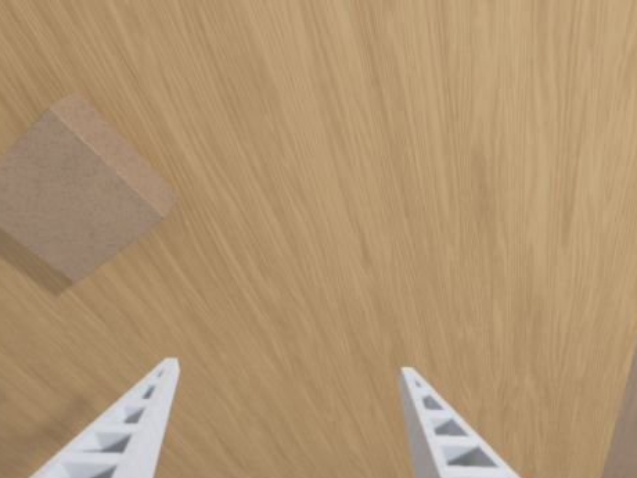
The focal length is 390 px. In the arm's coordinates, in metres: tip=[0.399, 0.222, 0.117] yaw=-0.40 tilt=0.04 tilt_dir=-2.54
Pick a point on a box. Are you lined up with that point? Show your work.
Box: at (74, 190)
Where the gripper would land: (303, 149)
Error right in the picture ≈ -0.150 m
Error up in the picture ≈ -0.021 m
Picture right, in the arm's axes = (cos(yaw), sin(yaw)) = (cos(-0.40), sin(-0.40)) = (0.921, -0.389)
Picture up, in the arm's axes = (-sin(yaw), cos(yaw)) = (0.389, 0.921)
Move = error right * picture right + error up * picture up = -0.150 * (0.921, -0.389) + (-0.021) * (0.389, 0.921) = (-0.146, 0.039) m
Target = tip + move = (0.399, 0.222) + (-0.146, 0.039) = (0.253, 0.261) m
Distance to move = sqrt((-0.146)^2 + 0.039^2) = 0.151 m
Lined up (within 0.02 m)? 0.151 >= 0.02, so no
